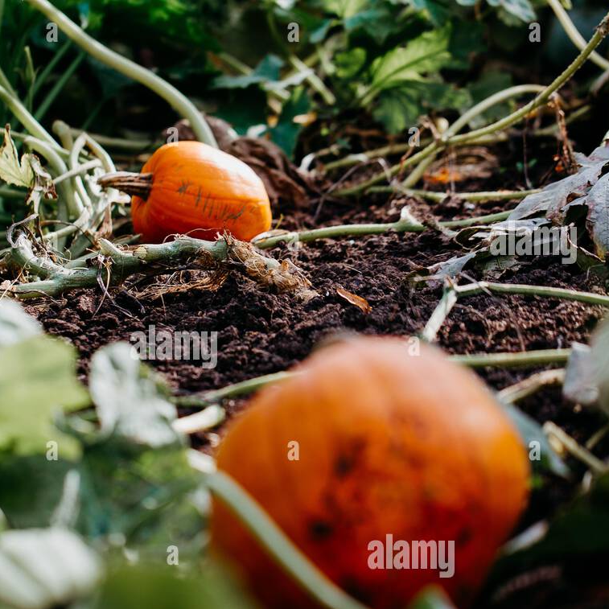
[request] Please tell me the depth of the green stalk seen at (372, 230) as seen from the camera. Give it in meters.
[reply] 1.87
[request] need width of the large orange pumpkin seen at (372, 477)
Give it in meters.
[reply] 0.25
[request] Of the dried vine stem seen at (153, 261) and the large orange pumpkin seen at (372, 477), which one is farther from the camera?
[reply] dried vine stem
